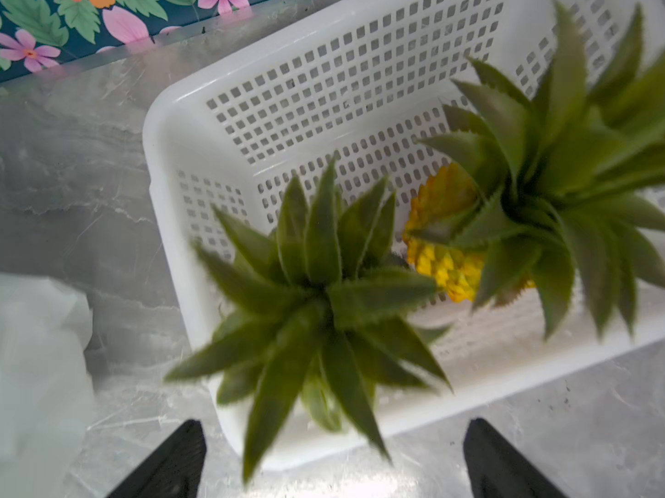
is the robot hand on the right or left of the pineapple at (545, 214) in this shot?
left
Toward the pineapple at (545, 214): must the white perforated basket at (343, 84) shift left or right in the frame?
right
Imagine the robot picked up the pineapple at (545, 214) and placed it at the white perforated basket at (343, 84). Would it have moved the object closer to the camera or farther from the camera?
farther
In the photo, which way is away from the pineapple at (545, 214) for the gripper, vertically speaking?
down
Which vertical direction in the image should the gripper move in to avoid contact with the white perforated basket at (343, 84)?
down
